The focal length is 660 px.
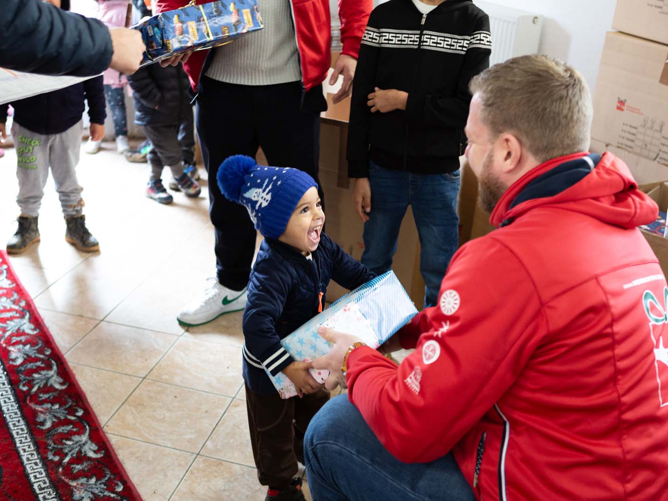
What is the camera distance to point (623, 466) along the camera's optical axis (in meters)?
0.97

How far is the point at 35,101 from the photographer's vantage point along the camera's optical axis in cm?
259

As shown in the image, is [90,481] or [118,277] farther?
[118,277]

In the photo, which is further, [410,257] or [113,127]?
[113,127]

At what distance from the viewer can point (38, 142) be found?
268cm

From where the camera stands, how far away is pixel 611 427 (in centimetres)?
96

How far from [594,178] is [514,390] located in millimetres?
349

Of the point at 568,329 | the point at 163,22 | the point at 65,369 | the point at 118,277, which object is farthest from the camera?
the point at 118,277

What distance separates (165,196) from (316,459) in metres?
2.36

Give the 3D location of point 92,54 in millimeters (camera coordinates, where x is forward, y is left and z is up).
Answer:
(1307, 480, 389)

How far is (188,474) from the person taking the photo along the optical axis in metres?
1.75

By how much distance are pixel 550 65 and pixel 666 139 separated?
130 centimetres

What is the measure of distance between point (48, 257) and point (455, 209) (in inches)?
69.5

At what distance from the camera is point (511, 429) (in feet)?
3.34

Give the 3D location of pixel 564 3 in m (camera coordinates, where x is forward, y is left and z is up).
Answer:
(2.97, -1.04, 1.12)

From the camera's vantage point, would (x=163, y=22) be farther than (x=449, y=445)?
Yes

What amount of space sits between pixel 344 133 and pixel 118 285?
111cm

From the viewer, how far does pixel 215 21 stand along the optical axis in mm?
1746

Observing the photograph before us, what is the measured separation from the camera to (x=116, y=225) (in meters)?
3.10

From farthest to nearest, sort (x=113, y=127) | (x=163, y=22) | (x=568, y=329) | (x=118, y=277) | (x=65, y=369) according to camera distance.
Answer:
(x=113, y=127) → (x=118, y=277) → (x=65, y=369) → (x=163, y=22) → (x=568, y=329)

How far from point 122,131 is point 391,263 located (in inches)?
93.5

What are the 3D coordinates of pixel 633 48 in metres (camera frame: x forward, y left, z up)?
(2.22, -1.01, 0.68)

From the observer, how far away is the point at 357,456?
116 cm
